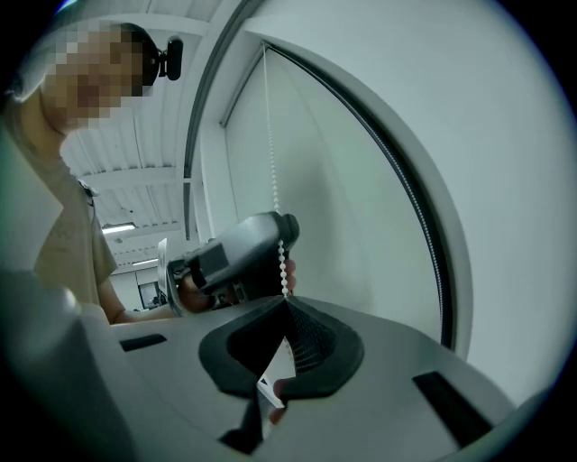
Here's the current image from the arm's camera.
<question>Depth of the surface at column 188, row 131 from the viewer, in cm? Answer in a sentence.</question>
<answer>The z-distance from the camera to the surface at column 188, row 131 is 112.4 cm.</answer>
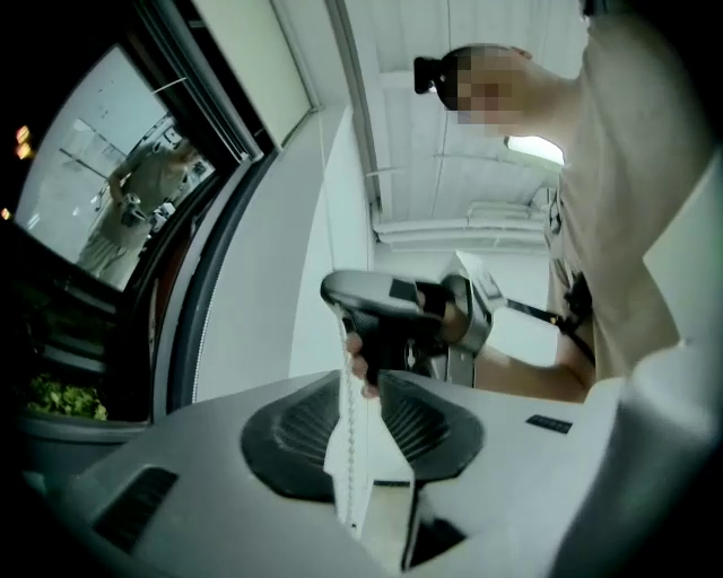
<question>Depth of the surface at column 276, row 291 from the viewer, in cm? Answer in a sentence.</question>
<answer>The z-distance from the camera to the surface at column 276, row 291 is 28.8 cm.</answer>
